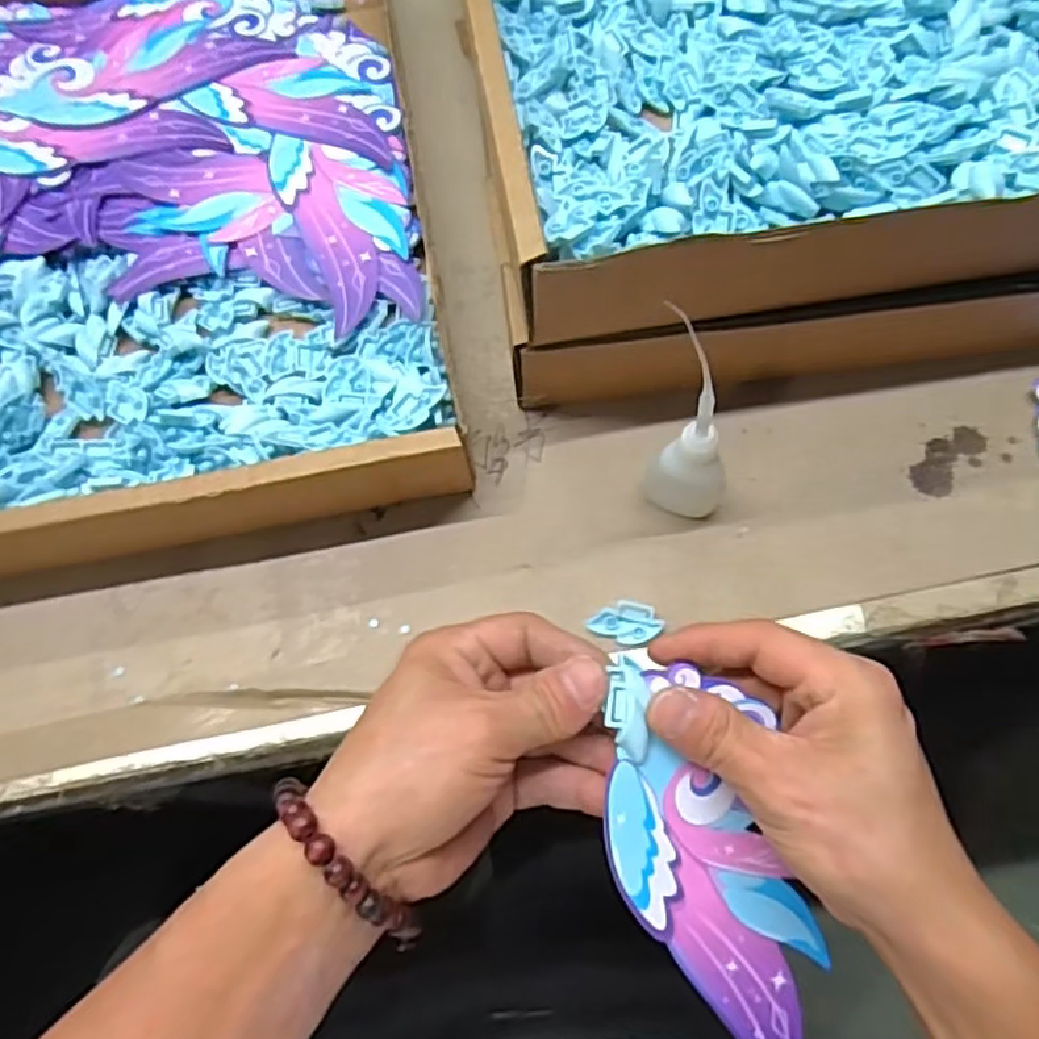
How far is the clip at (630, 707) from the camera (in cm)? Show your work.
Opposite edges: (627, 654), (624, 759)
True size ≈ 3.8 cm
Apparent size = √((627 - 624)² + (759 - 654)²) = 105 px
Focal length ≈ 810 px
Depth = focal length · true size / apparent size = 810 · 3.8 / 105 = 29.3 cm
